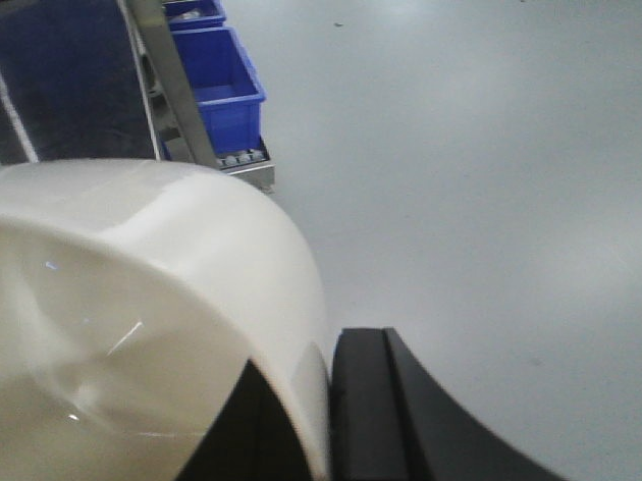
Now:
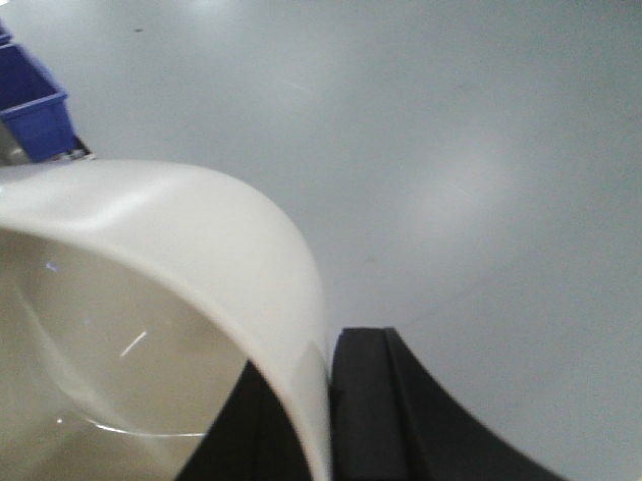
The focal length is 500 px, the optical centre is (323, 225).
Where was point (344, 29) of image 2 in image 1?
[565, 75]
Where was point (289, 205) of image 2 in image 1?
[440, 279]
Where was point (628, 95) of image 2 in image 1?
out of view
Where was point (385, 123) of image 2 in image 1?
[585, 213]
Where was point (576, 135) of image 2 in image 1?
out of view
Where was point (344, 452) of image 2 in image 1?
on the gripper
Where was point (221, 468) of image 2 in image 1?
on the gripper
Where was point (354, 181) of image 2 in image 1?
[525, 276]
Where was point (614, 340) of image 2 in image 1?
out of view
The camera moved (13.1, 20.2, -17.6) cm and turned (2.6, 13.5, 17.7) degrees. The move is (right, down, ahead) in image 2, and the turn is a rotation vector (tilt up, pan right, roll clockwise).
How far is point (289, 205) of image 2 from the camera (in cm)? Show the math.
Match in image 1: (440, 279)
Lens distortion: small
Without the rotation = (440, 279) rotated by (-2.6, -13.5, -17.7) degrees = (336, 280)
Parallax in y = 280 - 205 = 75 px
Pixels from centre = 280 - 225 = 55 px
Depth = (focal length * move down - pixels from centre * move ahead) / parallax = (500 * 20.2 - 55 * (-17.6)) / 75 = (10100 - (-968)) / 75 = 11068 / 75 = 147.6 cm
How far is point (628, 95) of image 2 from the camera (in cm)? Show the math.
Match in image 1: out of view, so can't triangulate
Estimated depth ~ 156.0 cm
